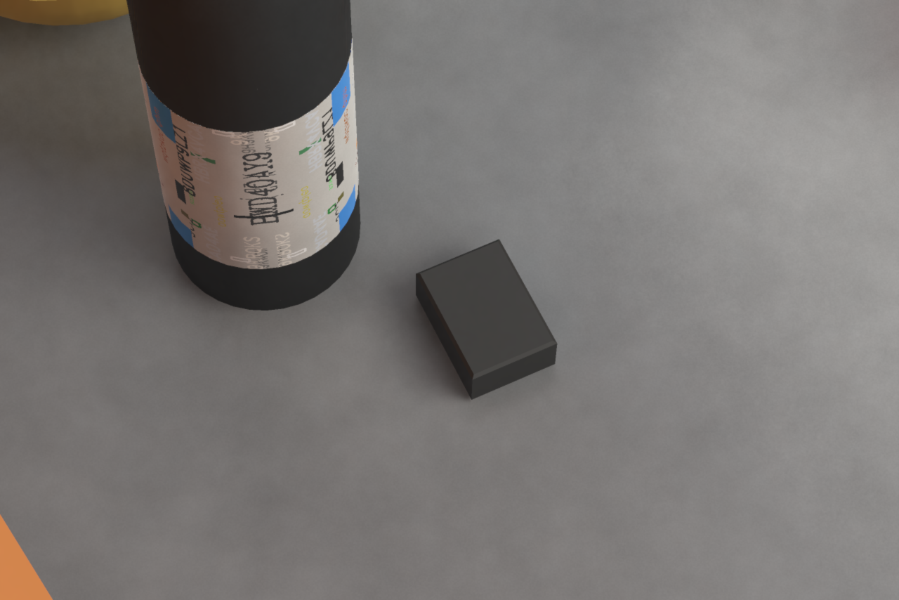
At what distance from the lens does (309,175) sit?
3.389 ft

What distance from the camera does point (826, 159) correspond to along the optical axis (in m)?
1.163

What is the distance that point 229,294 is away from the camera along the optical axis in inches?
43.88

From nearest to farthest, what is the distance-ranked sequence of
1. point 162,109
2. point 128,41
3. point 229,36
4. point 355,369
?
1. point 229,36
2. point 162,109
3. point 355,369
4. point 128,41

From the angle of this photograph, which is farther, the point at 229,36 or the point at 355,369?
the point at 355,369

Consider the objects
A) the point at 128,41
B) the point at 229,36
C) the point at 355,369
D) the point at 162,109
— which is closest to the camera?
the point at 229,36

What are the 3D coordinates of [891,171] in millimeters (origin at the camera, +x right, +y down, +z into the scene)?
(208, -61, 1161)

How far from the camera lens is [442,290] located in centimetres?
110.3

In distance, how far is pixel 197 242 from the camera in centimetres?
108.4

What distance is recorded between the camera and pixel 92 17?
3.736ft

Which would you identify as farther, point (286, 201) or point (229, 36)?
point (286, 201)

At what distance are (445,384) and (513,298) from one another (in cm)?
5.0

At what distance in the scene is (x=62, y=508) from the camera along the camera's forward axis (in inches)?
42.43

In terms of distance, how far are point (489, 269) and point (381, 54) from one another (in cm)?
14.2

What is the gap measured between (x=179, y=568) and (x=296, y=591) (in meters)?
0.052

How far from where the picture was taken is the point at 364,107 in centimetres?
117.5

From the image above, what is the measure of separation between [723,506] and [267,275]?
225 mm

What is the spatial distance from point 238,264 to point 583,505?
18.5cm

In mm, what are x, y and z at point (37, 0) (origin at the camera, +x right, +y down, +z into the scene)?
(-186, -135, 1111)

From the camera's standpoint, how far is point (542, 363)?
1.104m

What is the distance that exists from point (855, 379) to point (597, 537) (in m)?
0.141

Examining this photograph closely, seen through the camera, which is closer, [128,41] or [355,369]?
[355,369]

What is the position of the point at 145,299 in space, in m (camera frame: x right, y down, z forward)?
(-0.139, 0.000, 1.126)
